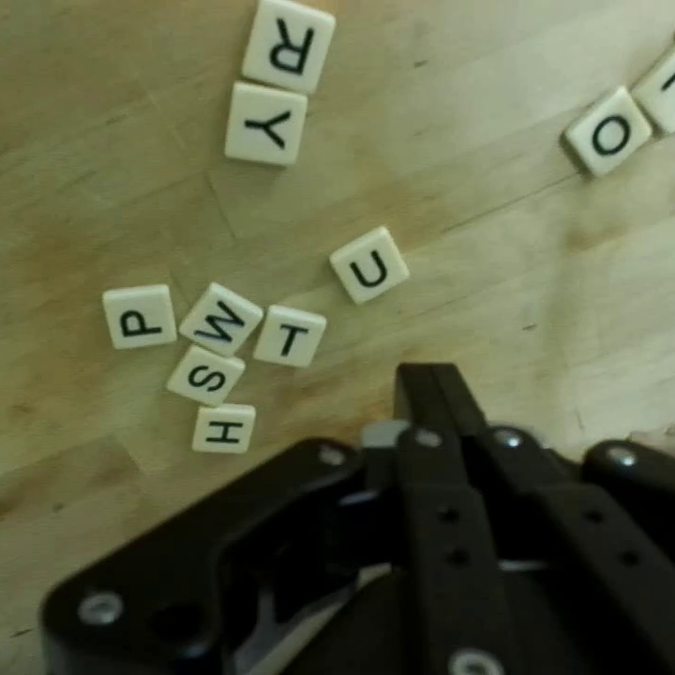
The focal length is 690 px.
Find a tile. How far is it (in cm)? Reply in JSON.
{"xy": [267, 115], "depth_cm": 17.2}
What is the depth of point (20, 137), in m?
0.170
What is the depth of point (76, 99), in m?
0.167
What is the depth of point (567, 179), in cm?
20.1
